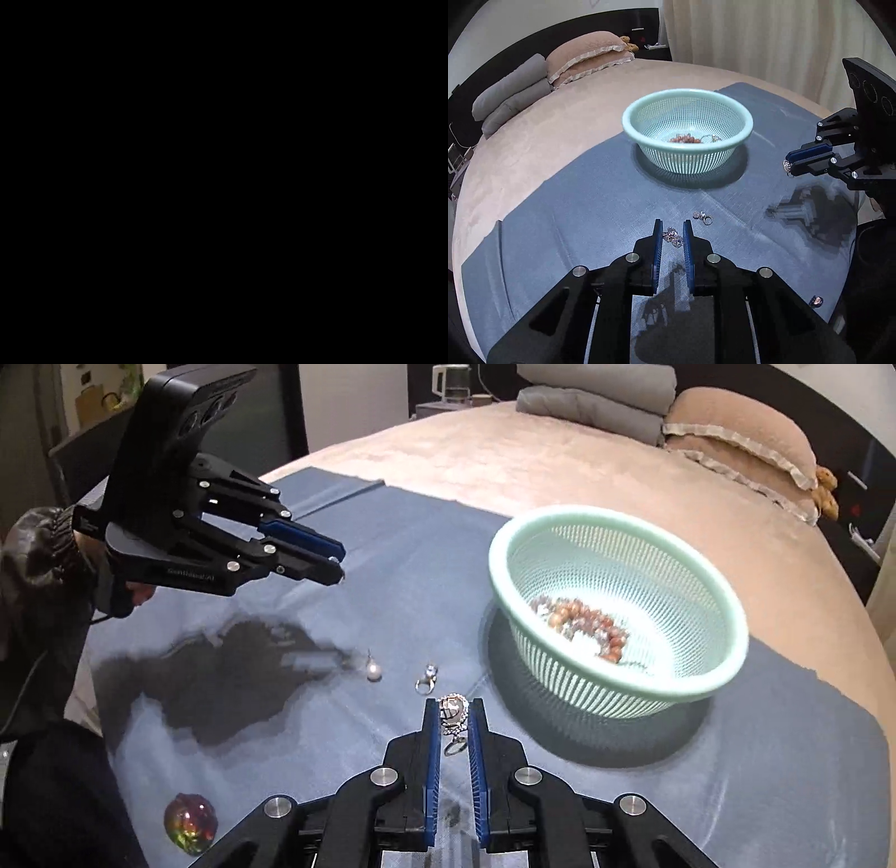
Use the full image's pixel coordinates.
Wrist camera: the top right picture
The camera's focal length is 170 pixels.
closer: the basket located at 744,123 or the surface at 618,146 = basket located at 744,123
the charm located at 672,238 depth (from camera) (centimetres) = 19.9
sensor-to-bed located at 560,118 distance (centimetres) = 47.5
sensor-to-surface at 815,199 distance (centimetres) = 21.5
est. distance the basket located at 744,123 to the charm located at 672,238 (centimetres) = 18.9
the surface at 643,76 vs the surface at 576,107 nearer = surface at 576,107
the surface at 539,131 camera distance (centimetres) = 43.7
